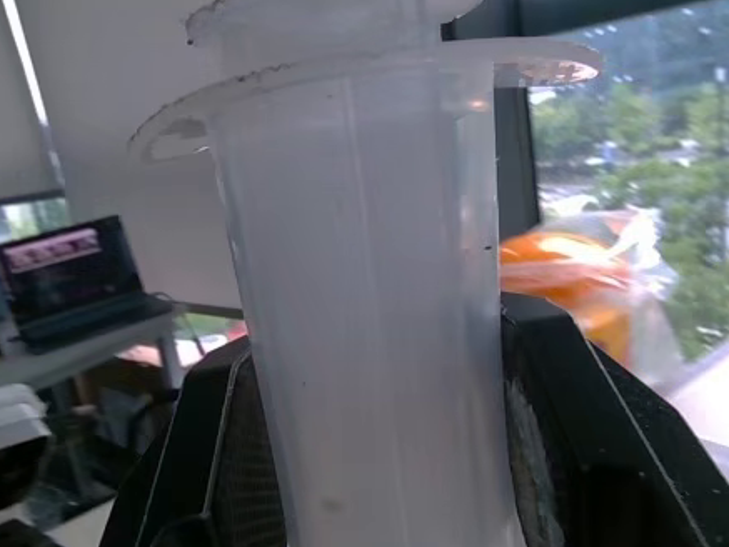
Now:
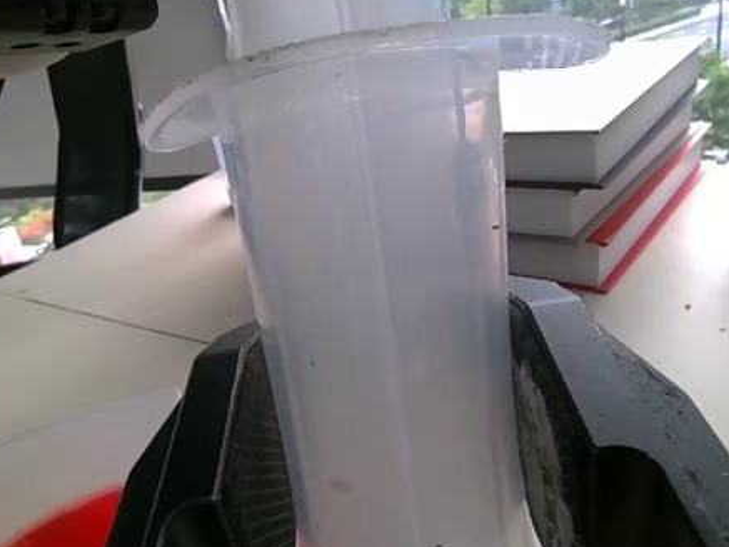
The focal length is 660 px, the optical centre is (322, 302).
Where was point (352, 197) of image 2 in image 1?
moved
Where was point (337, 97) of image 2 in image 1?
moved
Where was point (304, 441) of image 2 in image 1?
moved
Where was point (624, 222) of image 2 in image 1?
out of view
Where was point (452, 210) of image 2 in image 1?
moved
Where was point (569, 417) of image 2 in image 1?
on the gripper
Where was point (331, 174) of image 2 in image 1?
moved
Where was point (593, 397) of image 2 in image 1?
on the gripper
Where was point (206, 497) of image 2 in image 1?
on the gripper
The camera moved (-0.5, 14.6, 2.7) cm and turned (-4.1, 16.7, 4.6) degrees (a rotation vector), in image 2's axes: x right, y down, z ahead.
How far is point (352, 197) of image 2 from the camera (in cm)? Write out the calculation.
Same point in image 1: it moved, so can't triangulate
Depth ≈ 7.6 cm
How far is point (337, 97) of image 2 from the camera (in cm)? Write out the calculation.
Same point in image 1: it moved, so can't triangulate
Depth ≈ 7.3 cm
